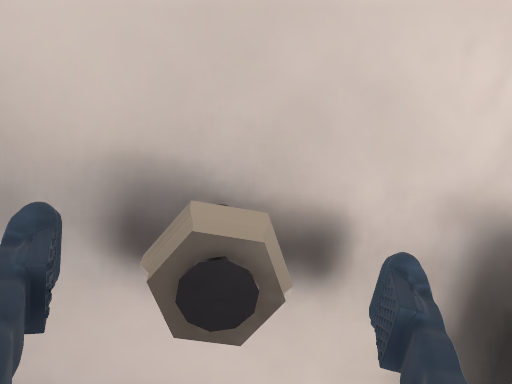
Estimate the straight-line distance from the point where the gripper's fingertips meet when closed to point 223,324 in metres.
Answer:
0.03

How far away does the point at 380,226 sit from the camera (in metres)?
0.20

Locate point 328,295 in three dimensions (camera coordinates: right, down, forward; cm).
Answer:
(3.6, 5.1, 21.1)

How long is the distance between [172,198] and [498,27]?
0.503ft

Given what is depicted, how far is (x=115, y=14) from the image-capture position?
16.4 centimetres

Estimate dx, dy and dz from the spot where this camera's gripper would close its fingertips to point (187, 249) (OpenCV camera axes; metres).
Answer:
(-0.010, -0.010, -0.034)

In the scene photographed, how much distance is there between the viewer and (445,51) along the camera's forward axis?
177mm

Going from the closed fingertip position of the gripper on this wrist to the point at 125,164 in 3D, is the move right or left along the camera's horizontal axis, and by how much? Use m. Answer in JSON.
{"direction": "left", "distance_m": 0.043}

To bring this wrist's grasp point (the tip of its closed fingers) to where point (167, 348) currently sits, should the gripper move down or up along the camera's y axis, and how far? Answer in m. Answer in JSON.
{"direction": "down", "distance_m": 0.049}

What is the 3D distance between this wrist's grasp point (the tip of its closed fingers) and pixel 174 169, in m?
0.05

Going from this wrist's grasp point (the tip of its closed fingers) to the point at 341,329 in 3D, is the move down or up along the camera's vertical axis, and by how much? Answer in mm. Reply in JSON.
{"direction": "down", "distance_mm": 41}

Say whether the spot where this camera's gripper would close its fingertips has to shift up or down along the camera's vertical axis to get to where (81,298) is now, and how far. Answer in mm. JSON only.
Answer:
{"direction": "down", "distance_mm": 21}

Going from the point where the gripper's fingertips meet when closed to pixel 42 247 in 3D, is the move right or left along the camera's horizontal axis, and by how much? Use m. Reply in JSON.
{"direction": "left", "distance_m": 0.055}

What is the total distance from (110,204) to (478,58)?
6.62 inches

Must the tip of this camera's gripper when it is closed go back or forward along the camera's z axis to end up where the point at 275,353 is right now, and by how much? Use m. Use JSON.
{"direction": "forward", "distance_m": 0.046}

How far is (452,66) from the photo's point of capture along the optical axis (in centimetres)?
17.9

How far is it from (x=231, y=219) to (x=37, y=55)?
10.1cm

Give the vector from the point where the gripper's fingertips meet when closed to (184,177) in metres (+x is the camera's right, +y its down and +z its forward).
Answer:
(-0.019, -0.035, 0.013)

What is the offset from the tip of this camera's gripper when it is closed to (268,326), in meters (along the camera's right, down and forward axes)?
(0.019, 0.038, 0.040)

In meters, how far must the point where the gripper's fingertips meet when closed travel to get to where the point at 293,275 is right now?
0.04
